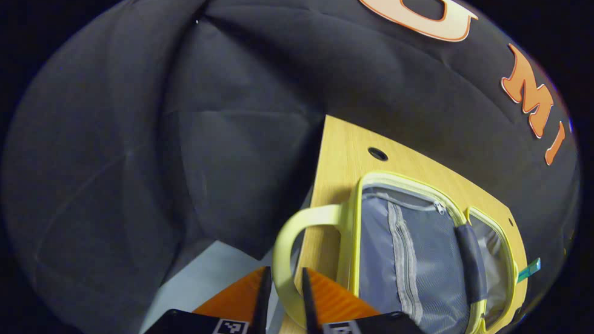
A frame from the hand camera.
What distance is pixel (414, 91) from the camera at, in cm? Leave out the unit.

42.5

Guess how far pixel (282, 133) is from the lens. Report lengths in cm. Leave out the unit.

53.5

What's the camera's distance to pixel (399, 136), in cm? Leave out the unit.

54.3

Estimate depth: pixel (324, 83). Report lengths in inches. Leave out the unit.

18.7

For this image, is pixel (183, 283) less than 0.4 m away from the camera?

No

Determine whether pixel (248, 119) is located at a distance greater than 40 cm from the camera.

Yes

